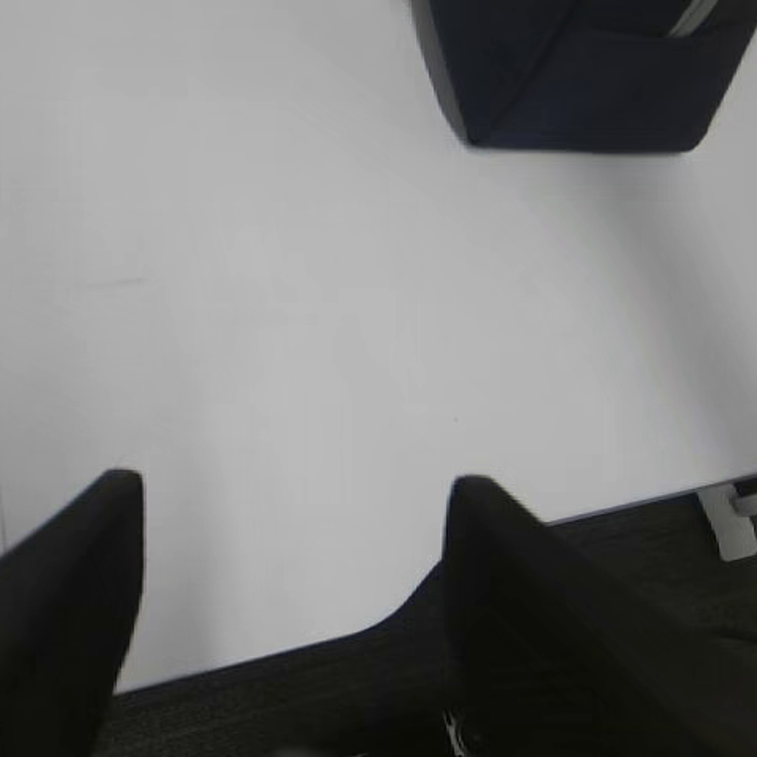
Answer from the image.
- Starting from the current fingertip position, how should the arm move in the gripper frame to reach the bag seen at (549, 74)? A rough figure will do.
- 0.12 m to the right; 0.06 m up; 0.30 m forward
